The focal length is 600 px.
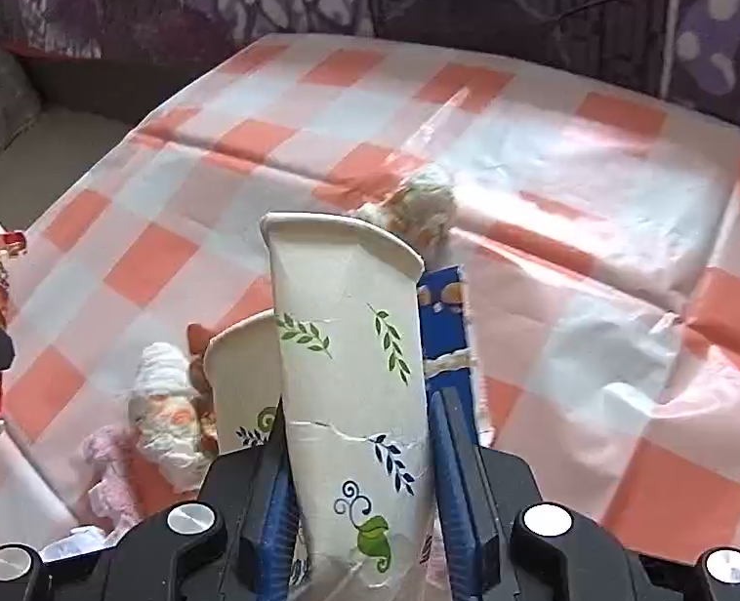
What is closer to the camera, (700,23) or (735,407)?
(735,407)

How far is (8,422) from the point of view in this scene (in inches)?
13.08

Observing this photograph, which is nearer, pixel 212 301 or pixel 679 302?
pixel 679 302

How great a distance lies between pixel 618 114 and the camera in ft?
1.147

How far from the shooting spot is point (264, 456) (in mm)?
99

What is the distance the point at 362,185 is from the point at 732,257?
214mm

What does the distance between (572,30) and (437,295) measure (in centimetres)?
24.9

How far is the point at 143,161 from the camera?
0.446 meters

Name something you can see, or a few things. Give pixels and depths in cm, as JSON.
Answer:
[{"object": "crumpled paper cup", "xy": [359, 432], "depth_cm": 9.9}]

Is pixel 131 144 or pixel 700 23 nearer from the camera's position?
pixel 700 23

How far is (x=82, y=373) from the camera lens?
0.341 meters

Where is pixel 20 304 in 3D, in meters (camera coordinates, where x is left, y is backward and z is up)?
(0.261, -0.396, -0.007)

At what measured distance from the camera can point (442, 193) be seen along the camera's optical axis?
0.289 m

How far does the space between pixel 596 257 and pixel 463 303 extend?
0.076 m

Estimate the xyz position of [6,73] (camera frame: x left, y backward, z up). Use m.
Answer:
(0.848, -1.141, 0.512)

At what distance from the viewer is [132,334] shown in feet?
1.141

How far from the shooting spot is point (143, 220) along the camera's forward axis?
1.335 feet

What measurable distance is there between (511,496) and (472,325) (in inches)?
7.79
